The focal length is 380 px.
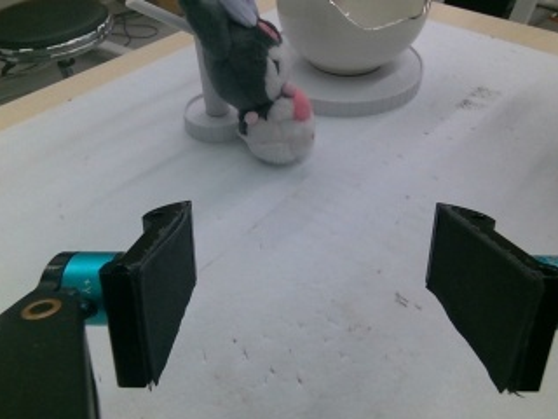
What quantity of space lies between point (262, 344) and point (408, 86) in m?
0.267

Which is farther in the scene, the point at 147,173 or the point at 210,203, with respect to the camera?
the point at 147,173

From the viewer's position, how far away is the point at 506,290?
0.075 m

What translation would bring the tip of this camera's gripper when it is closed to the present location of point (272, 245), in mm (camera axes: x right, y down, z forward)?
(-13, 15, 127)

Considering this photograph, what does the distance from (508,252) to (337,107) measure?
0.269 m

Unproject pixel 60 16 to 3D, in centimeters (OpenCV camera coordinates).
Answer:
(-56.1, -49.4, 95.8)

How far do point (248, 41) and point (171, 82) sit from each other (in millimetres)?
168

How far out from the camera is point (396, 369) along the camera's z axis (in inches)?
7.45

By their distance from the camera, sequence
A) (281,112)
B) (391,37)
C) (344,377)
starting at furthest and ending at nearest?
(391,37), (281,112), (344,377)

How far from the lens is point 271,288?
0.721ft

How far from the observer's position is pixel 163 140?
1.026 feet

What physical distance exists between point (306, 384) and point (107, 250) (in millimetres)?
146

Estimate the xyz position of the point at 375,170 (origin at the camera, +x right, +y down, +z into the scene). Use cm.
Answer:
(7.3, -3.0, 28.7)

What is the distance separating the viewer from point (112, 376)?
186 millimetres

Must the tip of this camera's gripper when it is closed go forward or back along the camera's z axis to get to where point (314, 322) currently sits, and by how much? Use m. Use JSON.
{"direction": "forward", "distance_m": 0.092}

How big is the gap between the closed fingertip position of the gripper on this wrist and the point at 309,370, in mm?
105

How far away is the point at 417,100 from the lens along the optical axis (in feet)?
1.155

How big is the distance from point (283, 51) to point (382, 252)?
14.5cm

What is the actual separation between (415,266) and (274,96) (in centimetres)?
14.3

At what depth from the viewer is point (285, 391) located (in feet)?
0.597

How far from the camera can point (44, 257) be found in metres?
0.234

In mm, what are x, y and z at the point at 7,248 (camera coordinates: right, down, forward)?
(-173, 25, 239)

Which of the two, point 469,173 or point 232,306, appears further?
point 469,173

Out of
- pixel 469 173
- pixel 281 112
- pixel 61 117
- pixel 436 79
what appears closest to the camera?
pixel 281 112

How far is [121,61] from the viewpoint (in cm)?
44.4

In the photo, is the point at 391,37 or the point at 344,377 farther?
the point at 391,37

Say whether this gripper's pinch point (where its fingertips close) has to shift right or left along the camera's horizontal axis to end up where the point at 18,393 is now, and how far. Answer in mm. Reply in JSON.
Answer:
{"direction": "left", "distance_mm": 41}
